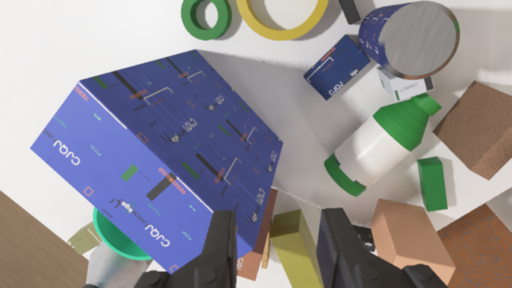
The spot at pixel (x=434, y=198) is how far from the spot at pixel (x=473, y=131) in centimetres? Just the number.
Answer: 11.1
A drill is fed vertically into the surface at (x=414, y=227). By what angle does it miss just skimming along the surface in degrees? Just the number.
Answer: 0
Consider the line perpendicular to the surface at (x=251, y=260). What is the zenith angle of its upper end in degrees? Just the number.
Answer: 0
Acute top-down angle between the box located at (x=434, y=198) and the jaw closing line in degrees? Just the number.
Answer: 73
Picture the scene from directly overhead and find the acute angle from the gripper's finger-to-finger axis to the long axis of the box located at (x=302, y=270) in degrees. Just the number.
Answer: 68
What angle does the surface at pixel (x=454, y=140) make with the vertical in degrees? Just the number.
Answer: 0
